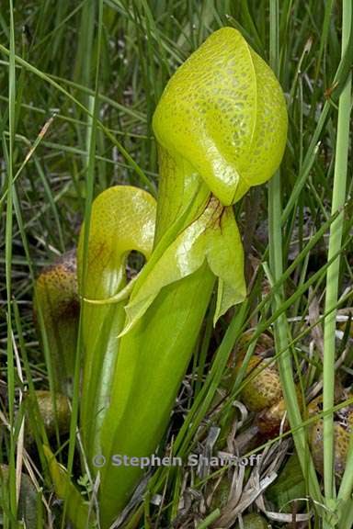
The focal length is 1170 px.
longest side of the yellow-green pitcher tube at <187, 241>: 25.0 centimeters
the yellow-green pitcher tube at <187, 241> range from camera: 57.1 centimeters
